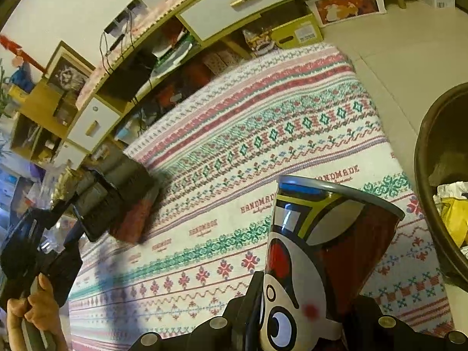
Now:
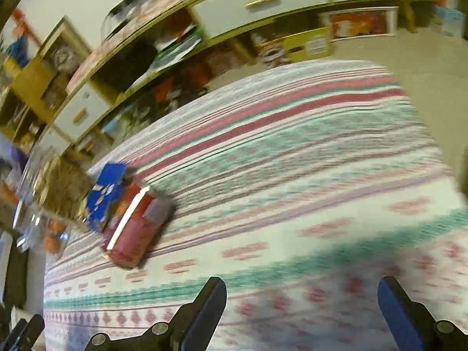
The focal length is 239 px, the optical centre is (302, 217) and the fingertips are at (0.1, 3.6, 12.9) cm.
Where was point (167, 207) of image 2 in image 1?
[153, 199]
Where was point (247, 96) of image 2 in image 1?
[216, 96]
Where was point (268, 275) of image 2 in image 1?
[219, 247]
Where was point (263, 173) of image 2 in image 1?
[219, 163]
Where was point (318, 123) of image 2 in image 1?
[263, 112]
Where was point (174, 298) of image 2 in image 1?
[157, 271]
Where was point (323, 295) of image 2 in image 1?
[254, 262]
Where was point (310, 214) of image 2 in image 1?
[249, 194]
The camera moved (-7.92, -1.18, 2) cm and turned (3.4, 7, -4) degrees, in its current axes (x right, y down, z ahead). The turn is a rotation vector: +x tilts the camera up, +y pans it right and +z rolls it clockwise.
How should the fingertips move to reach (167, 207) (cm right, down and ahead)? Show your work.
Same point in image 1: (153, 199)
Lens distortion: too large to triangulate
Depth ≈ 20.6 cm
Right of the camera ≈ -13.3 cm
Down from the camera ≈ -0.9 cm
From the fingertips = (right, down, depth) − fingertips = (-13.3, -0.9, 20.6) − (0.1, 3.6, 12.9) = (-13.4, -4.5, 7.7) cm
Would the fingertips close on that exact spot? no
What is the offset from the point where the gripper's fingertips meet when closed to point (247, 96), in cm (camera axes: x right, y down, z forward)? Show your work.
Same point in image 1: (216, 96)
Lens distortion: too large to triangulate
Depth ≈ 26.2 cm
Right of the camera ≈ -6.8 cm
Down from the camera ≈ -14.9 cm
From the fingertips = (right, down, depth) − fingertips = (-6.8, -14.9, 26.2) − (0.1, 3.6, 12.9) = (-6.9, -18.5, 13.3) cm
Would the fingertips close on that exact spot? no
